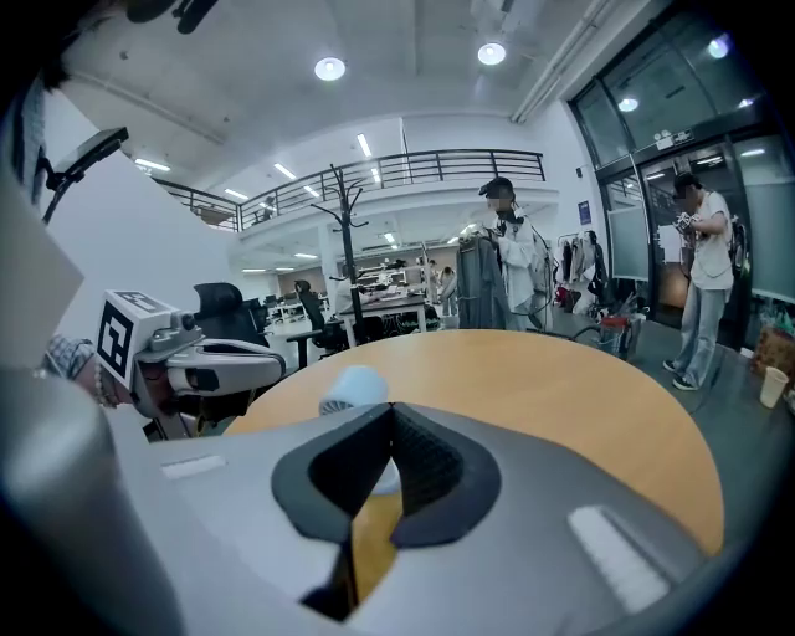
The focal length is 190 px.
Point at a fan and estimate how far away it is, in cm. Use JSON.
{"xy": [350, 388], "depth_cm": 15.9}
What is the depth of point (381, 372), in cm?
52.3
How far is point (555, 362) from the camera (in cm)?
39.9
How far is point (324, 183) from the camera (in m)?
3.46
